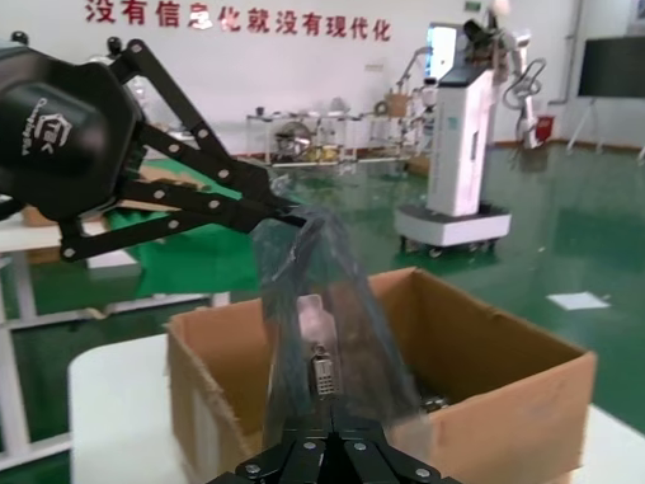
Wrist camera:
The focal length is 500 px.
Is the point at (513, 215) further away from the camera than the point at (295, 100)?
No.
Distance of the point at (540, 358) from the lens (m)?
0.5m.
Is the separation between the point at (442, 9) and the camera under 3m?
No.
